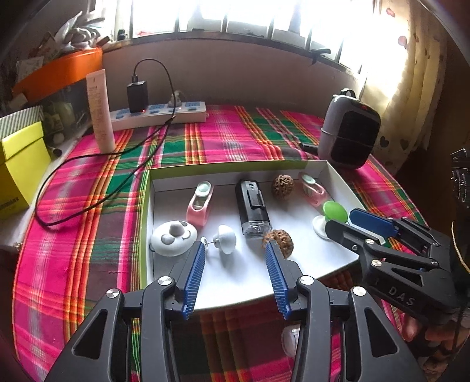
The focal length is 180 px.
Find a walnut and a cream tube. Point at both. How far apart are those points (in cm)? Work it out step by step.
Walnut: at (281, 236), depth ≈ 15.6 cm
Cream tube: at (97, 90), depth ≈ 17.5 cm
Gap across the image ≈ 31.6 cm
Depth gap = 17.5 − 15.6 = 1.9 cm
Distance = √(gap across the image² + depth gap²) = √(31.6² + 1.9²) = 31.7 cm
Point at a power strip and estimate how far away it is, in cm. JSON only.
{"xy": [190, 112], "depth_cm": 33.2}
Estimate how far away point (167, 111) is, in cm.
32.7
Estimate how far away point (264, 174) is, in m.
0.226
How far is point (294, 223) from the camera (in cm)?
19.8
